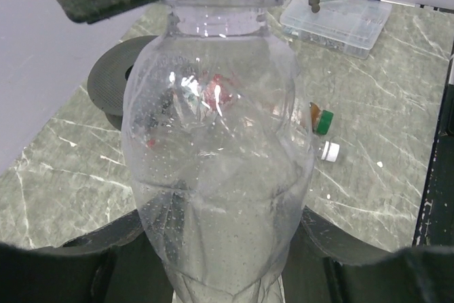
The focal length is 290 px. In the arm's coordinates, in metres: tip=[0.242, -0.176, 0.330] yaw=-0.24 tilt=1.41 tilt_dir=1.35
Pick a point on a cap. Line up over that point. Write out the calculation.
Cap: pixel (324, 125)
Where the gripper would land: (264, 277)
Offset right in the picture: about 0.107 m
Offset up in the picture: about 0.236 m
Picture right, in the arm's axes = (cos(yaw), sin(yaw)) = (cos(-0.24), sin(-0.24)) = (0.971, -0.238)
Picture up, in the arm's axes = (-sin(yaw), cos(yaw)) = (0.238, 0.971)
Move = offset right * picture right + offset up * picture up = 0.107 * (0.971, -0.238) + 0.236 * (0.238, 0.971) = (0.160, 0.204) m
Goal = tip + move = (0.242, -0.176) + (0.160, 0.204) = (0.402, 0.028) m
Length of the move = sqrt(0.160^2 + 0.204^2) = 0.259 m
Lined up already (within 0.02 m)? 0.259 >= 0.02, so no
